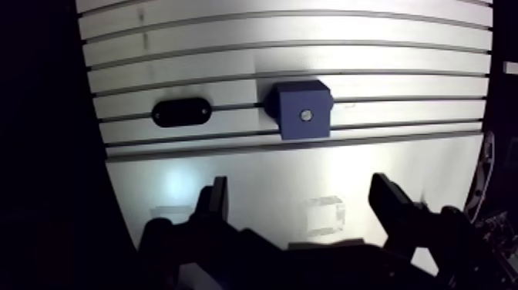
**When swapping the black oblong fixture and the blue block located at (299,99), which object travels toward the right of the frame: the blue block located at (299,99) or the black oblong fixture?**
the black oblong fixture

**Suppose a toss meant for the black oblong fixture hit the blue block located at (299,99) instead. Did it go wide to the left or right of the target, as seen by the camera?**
right

